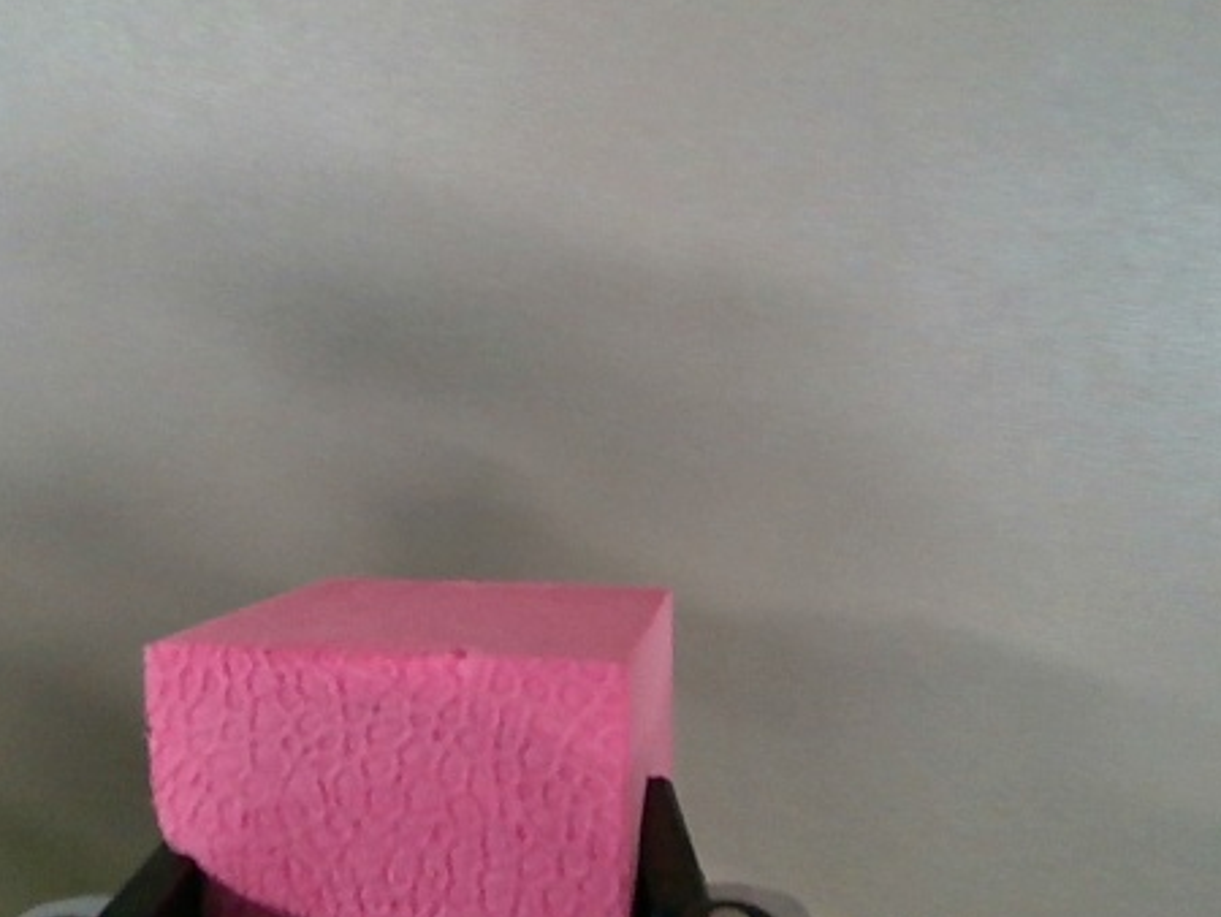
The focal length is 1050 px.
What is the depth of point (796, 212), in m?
0.238
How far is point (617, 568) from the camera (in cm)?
26.2
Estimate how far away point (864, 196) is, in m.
0.233
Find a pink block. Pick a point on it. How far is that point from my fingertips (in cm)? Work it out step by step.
Where the fingertips would meet: at (436, 820), depth ≈ 16.4 cm
Pink block: at (405, 766), depth ≈ 11.8 cm
Forward = object depth − fingertip depth = 11.8 − 16.4 = -4.6 cm
Right of the fingertips ≈ 0.0 cm
Down from the fingertips ≈ -2.3 cm
Distance = √(forward² + right² + down²) = √((-4.6)² + 0.0² + (-2.3)²) = 5.1 cm
